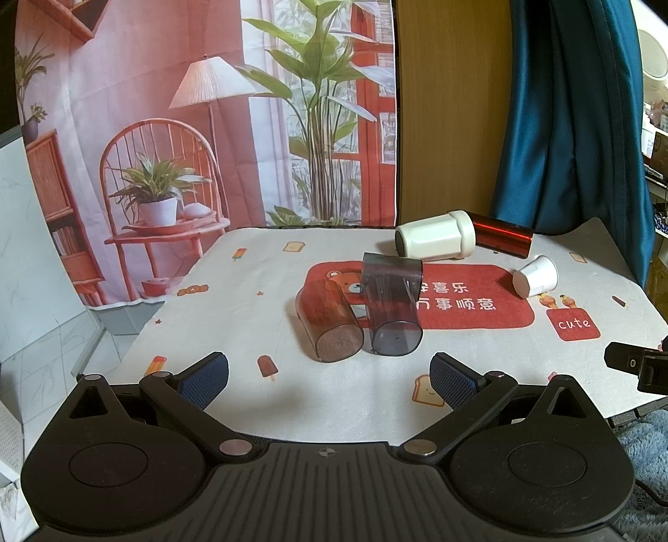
Question: Let me know whether the cream cup near column 435, row 242 is farther from the camera than 210 mm. True or false?
Answer: true

Question: Let me know whether the spot at column 210, row 220 is farther from the camera than 540 mm. True or false?
Answer: true

Question: Let me know whether the spot at column 348, row 426 is farther from the camera than 230 mm. True or false?
Answer: true

Question: Let me know whether the spot at column 438, row 317 is farther from the camera than 270 mm. True or false?
Answer: true

